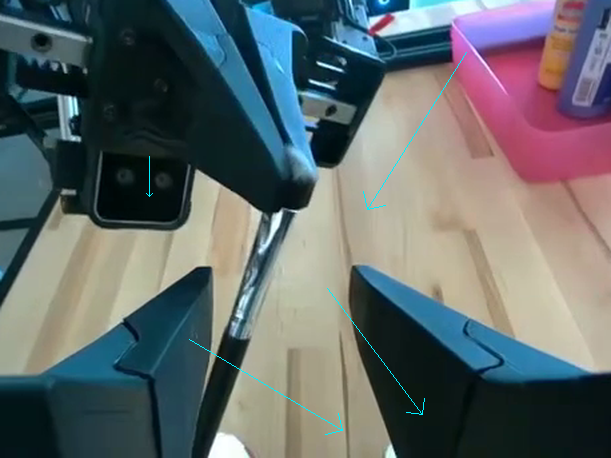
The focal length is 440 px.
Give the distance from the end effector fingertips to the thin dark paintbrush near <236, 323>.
2 cm
